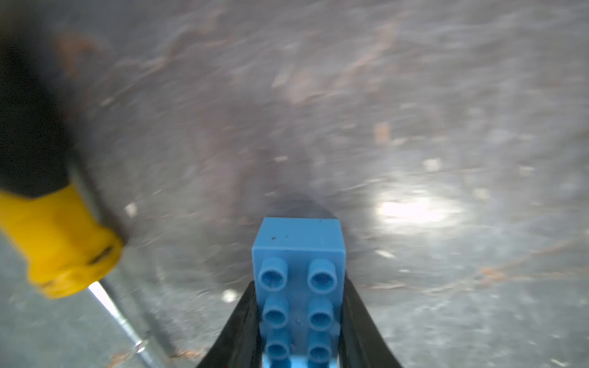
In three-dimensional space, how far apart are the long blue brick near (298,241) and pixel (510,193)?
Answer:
79 mm.
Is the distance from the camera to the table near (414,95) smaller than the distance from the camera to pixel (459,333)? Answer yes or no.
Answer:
Yes.
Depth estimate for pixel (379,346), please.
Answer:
60 mm.
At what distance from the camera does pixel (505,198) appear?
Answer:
75 mm.
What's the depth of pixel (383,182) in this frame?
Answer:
77 mm.
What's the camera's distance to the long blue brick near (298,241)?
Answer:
74 mm.
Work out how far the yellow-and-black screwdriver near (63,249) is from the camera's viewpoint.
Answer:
75 mm.
